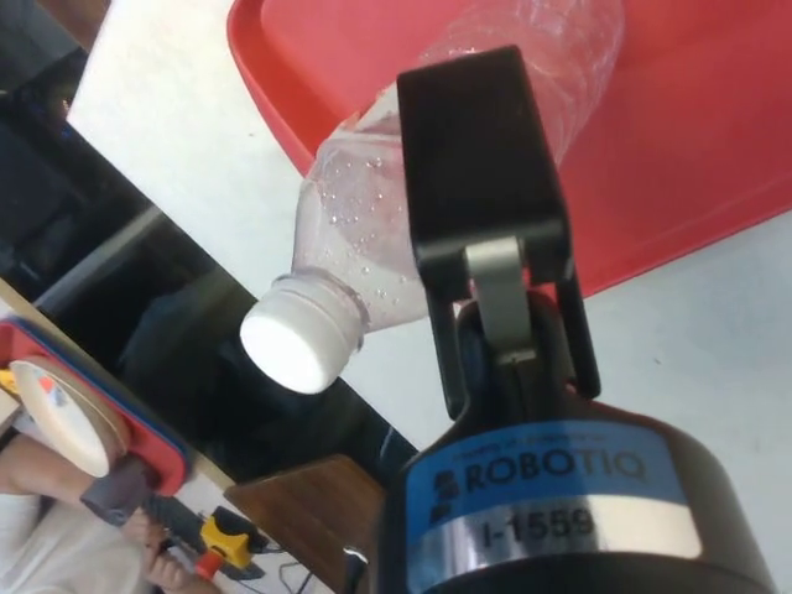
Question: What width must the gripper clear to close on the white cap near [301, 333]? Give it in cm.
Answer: Best guess: 3.1 centimeters.

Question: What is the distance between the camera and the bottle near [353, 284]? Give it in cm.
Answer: Roughly 22.4 centimeters from the viewpoint.

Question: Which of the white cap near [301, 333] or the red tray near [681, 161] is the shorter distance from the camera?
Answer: The white cap is nearer.

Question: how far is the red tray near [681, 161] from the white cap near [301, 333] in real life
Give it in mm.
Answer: It comes to 240 millimeters.

